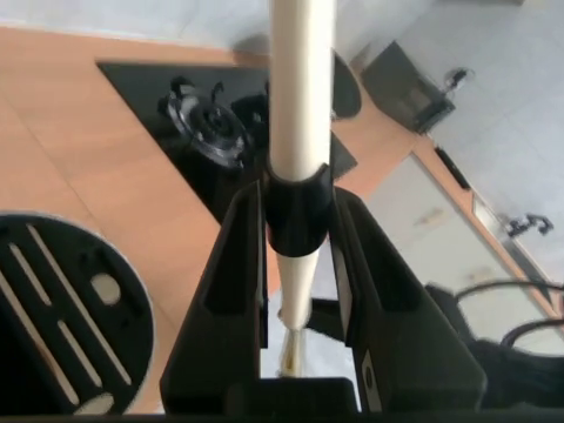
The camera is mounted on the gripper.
1. Along the viewing direction, how far away is pixel (13, 64)?
Options: 6.7 in | 11.5 in | 34.6 in | 20.0 in
20.0 in
2. Is pixel (532, 56) further away from the camera than the gas hob @ (202, 115)?
Options: Yes | No
Yes
3. So how much further back is pixel (375, 113) than pixel (9, 94), then?
Options: 41.6 in | 109.5 in | 67.5 in
41.6 in
